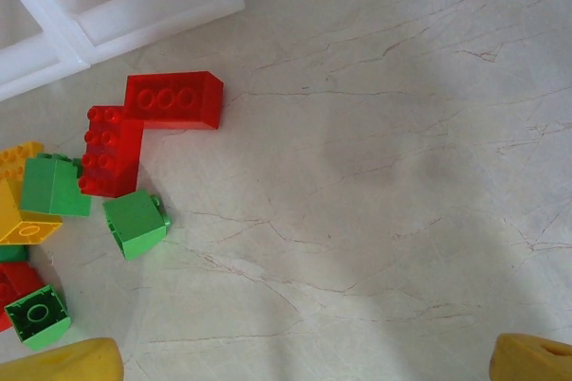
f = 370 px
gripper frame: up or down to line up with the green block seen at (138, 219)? down
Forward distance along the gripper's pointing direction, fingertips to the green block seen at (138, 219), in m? 0.146 m
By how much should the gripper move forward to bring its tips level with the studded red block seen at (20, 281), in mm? 161 mm
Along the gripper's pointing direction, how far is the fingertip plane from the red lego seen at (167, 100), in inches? 7.1 in
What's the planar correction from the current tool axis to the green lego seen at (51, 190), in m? left 0.172 m and down 0.024 m
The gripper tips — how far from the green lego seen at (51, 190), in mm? 241 mm
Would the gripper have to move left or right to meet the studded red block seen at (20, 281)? left
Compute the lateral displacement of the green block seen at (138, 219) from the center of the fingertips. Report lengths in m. left 0.106 m
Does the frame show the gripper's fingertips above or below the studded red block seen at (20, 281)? below
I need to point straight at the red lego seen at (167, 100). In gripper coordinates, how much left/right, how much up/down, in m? left 0.087 m and up 0.034 m
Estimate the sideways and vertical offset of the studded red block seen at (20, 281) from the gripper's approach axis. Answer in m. left 0.214 m and down 0.095 m
